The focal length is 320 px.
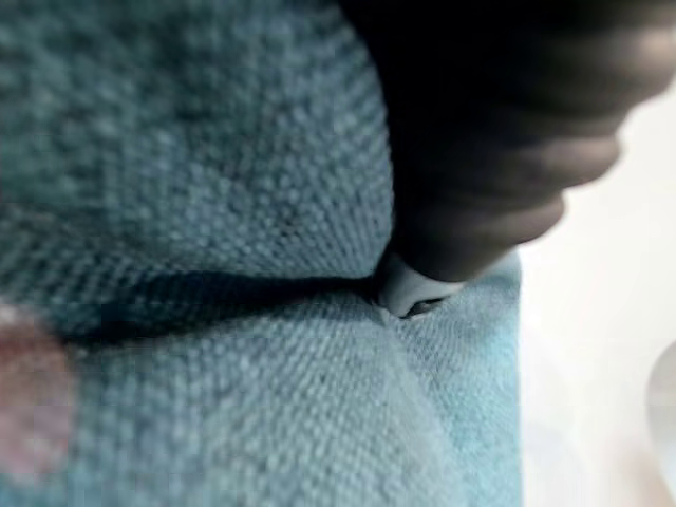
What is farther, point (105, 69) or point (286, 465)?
point (286, 465)

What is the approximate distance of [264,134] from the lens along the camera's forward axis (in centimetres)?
5.6

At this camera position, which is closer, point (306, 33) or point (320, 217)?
point (306, 33)

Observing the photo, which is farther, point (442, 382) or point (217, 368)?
point (442, 382)

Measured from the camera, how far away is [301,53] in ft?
0.161

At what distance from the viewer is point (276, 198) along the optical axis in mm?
64

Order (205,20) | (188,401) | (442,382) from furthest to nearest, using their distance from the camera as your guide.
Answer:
(442,382) → (188,401) → (205,20)

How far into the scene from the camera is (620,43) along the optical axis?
0.043 metres

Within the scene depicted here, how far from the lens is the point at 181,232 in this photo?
6.0 cm

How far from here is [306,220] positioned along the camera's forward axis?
0.069m

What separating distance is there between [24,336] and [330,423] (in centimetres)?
6.2

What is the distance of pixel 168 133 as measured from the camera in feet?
0.167

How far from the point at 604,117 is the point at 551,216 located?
1.9cm

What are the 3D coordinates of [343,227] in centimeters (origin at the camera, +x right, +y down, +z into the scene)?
(-0.1, -0.8, 7.1)

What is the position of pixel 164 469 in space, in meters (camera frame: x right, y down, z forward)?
(-0.033, 0.037, 0.058)

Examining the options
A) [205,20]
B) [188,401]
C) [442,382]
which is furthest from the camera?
[442,382]

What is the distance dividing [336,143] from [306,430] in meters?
0.064

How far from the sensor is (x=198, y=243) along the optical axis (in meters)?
0.062

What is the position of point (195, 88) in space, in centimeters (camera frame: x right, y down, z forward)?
(-2.3, -2.6, 4.8)

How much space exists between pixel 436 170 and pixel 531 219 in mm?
21

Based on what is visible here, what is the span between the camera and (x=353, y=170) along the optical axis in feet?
0.211

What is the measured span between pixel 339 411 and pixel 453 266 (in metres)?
0.045

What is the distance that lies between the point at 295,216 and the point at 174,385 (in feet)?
0.134
